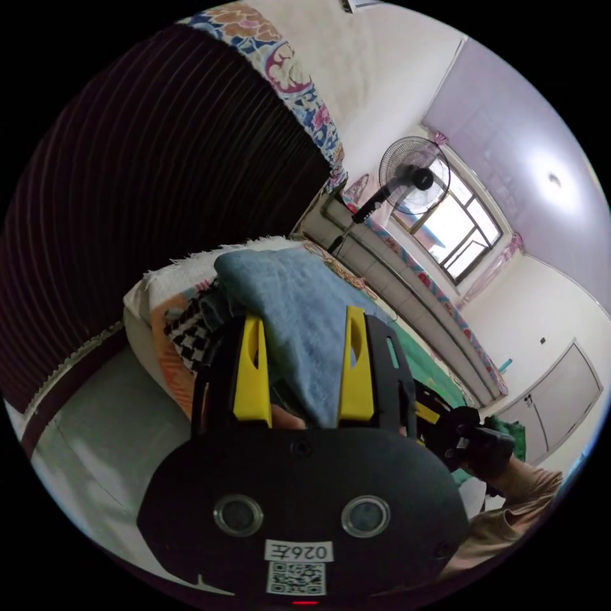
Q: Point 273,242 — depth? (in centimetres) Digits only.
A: 85.2
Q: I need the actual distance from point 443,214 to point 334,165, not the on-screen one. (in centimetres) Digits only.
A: 408.8
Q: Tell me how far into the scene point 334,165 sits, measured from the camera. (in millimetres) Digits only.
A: 847
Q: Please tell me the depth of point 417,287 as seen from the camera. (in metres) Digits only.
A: 1.737
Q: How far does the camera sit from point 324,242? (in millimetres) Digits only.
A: 1819
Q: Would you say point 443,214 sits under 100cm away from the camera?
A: No
